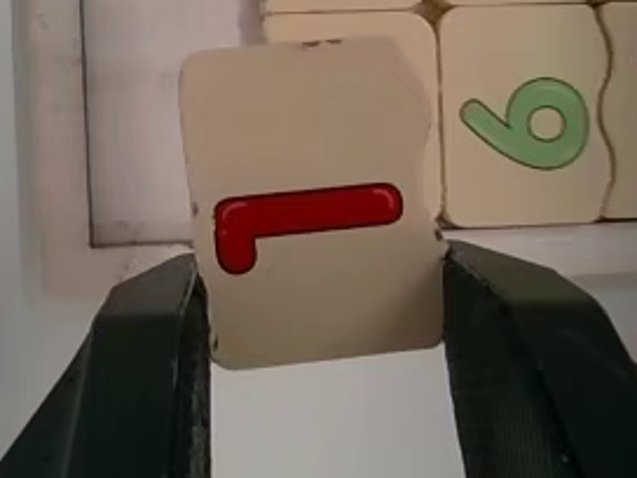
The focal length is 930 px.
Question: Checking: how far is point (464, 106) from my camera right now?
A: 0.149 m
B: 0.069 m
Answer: A

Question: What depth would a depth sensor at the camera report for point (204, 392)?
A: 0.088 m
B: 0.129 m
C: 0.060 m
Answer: A

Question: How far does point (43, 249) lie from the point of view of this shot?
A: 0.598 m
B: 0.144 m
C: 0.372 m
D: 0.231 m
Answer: B

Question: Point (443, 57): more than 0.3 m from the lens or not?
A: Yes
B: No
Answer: B

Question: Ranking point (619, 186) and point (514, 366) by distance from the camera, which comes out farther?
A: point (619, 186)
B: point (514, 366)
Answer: A

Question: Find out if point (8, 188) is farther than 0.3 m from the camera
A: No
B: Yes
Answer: A

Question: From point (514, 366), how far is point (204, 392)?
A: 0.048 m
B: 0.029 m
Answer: B

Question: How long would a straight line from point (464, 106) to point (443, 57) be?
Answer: 0.009 m.

